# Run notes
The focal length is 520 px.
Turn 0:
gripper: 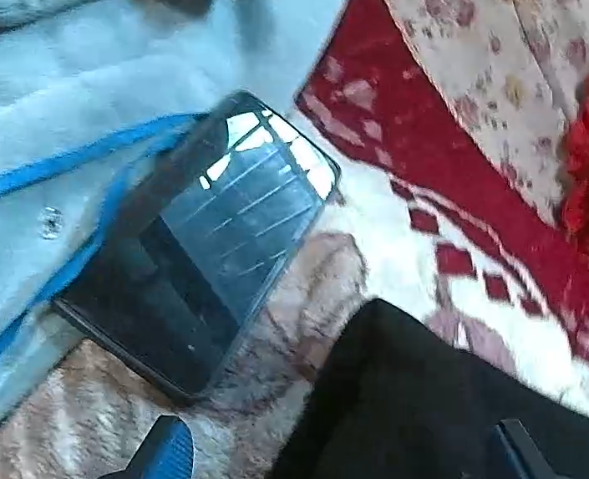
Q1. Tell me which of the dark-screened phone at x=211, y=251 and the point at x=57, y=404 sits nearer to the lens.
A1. The point at x=57, y=404

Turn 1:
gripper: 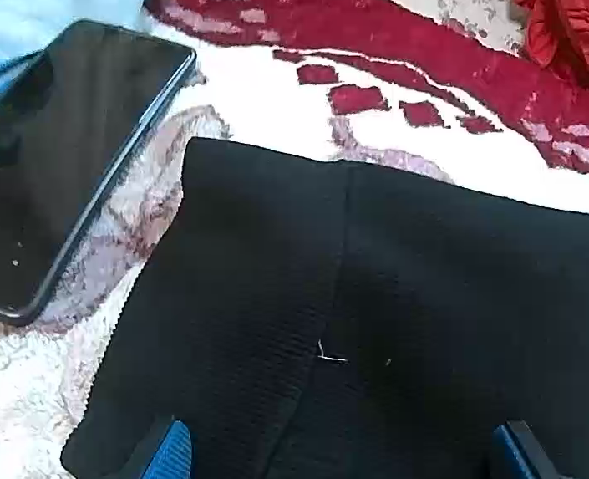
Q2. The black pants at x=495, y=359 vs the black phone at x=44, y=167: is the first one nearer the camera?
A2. Yes

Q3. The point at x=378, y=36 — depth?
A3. 12.3 inches

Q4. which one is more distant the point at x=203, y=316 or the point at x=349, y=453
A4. The point at x=203, y=316

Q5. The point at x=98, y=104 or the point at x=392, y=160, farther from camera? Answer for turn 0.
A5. The point at x=392, y=160

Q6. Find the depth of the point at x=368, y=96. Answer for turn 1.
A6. 10.0 inches

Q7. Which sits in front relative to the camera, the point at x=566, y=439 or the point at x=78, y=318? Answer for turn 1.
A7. The point at x=566, y=439

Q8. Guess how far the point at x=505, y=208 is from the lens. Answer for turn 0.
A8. 14.7 inches

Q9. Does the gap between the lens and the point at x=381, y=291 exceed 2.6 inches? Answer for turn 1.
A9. Yes

